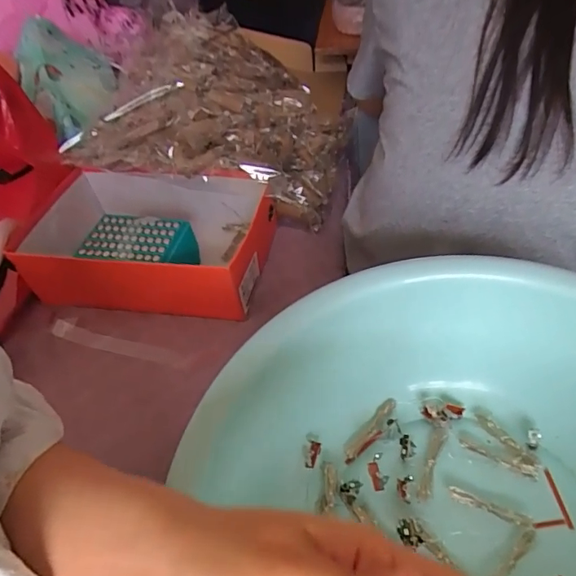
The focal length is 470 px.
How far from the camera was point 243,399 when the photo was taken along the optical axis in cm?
33.4

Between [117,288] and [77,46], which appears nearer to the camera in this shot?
[117,288]

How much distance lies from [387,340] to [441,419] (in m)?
0.091

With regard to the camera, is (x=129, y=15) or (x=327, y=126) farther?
(x=129, y=15)

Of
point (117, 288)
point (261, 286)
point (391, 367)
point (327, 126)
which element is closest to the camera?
point (391, 367)

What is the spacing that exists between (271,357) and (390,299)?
105 millimetres

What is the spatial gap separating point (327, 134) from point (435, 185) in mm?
355

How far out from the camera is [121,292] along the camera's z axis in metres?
0.622

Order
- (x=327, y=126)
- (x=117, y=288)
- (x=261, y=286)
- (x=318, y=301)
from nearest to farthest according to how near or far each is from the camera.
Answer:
(x=318, y=301) → (x=117, y=288) → (x=261, y=286) → (x=327, y=126)

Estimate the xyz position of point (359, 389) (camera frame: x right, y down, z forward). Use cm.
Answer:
(6.1, 8.6, 39.6)

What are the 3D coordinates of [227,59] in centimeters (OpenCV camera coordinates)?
(-10.5, -40.5, 84.6)

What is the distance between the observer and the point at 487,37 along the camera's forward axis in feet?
1.363

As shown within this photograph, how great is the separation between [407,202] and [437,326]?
215 mm

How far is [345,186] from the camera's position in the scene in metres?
0.843

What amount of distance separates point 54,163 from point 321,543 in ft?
2.212

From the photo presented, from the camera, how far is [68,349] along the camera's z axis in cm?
61.9

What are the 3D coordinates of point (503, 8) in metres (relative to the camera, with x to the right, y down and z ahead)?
(0.194, -0.251, 0.406)

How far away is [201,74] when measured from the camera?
0.732m

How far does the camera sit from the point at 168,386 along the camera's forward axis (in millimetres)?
597

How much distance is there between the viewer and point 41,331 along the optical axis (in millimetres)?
631

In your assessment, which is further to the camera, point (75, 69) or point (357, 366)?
point (75, 69)

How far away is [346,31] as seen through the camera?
97.9 centimetres

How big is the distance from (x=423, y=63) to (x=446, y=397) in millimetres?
330
